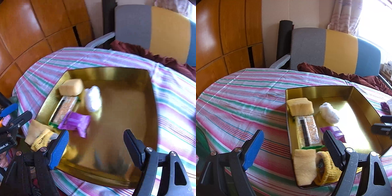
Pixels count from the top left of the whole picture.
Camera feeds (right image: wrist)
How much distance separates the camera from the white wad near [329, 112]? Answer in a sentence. I'd estimate 234 mm.
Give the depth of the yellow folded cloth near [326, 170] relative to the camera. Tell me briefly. 99 mm.
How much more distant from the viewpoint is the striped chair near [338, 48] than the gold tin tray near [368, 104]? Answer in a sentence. Depth difference is 562 mm.
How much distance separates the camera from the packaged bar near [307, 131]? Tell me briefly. 203 mm from the camera.
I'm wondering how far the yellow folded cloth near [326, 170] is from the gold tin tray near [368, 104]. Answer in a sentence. I'd say 264 mm.
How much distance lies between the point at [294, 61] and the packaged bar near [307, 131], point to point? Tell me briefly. Just about 930 mm.
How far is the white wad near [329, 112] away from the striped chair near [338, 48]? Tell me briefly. approx 886 mm
